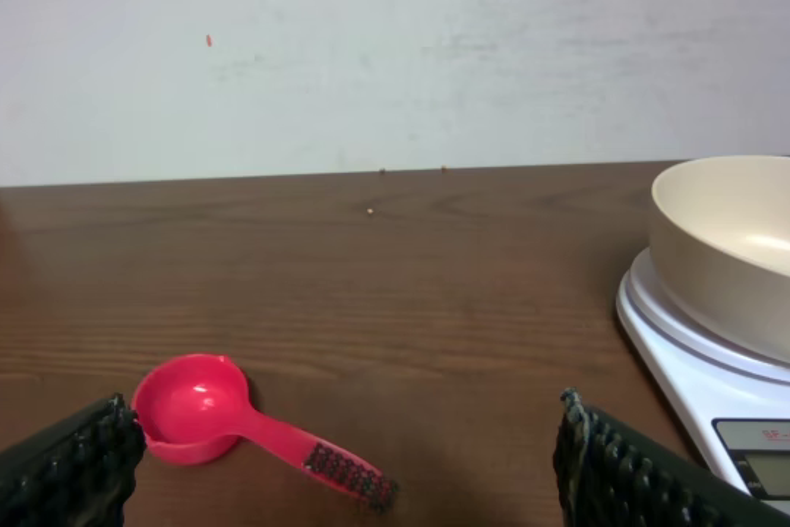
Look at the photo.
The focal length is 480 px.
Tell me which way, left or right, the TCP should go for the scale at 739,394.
right
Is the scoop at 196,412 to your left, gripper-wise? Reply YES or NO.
YES
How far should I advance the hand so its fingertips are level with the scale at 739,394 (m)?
0.130
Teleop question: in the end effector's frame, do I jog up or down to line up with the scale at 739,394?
down
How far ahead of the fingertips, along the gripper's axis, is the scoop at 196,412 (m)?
0.150
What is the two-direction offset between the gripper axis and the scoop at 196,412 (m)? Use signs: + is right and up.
(-0.095, -0.138)
